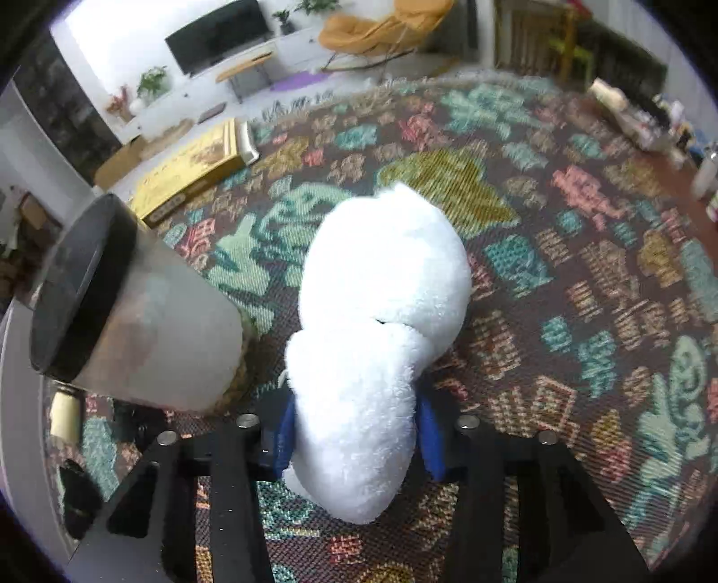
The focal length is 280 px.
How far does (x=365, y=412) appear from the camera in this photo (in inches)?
3.23

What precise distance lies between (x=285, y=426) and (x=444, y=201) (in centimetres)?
17.4

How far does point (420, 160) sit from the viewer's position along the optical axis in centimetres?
20.8

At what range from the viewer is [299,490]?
10.1 cm

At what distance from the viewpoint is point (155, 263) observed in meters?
0.086

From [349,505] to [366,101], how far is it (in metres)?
0.372

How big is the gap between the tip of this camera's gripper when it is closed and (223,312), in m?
0.075

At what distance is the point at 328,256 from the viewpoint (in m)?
0.108

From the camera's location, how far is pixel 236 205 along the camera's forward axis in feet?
0.749

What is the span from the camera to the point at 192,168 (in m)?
0.255

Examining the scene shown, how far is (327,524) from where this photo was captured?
108mm

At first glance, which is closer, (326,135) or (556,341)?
(556,341)

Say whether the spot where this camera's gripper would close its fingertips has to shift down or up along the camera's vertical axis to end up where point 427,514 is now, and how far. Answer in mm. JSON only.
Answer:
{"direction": "down", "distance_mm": 73}

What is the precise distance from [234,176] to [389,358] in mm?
259

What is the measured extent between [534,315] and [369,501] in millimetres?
130

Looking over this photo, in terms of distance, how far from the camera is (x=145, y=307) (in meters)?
0.078

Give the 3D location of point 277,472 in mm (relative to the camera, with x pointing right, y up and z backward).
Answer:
(-22, -49, -65)

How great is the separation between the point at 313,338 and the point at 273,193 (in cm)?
17.6

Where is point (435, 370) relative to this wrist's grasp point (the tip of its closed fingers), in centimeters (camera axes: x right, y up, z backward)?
(4.1, -0.2, -0.8)

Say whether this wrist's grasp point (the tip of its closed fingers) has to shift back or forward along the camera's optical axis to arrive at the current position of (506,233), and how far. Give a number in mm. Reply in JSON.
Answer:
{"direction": "forward", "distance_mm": 32}

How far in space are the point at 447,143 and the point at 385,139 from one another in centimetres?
5.9

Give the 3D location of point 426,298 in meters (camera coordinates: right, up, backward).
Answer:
(0.025, -0.001, -0.096)

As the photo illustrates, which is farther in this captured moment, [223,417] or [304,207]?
[304,207]

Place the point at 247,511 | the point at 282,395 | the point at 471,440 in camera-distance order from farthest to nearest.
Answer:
the point at 282,395 > the point at 471,440 > the point at 247,511

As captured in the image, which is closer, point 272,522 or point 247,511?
point 247,511

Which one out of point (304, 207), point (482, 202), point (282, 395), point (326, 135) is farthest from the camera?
point (326, 135)

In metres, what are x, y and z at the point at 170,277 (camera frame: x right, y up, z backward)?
(-0.074, 0.008, -0.094)
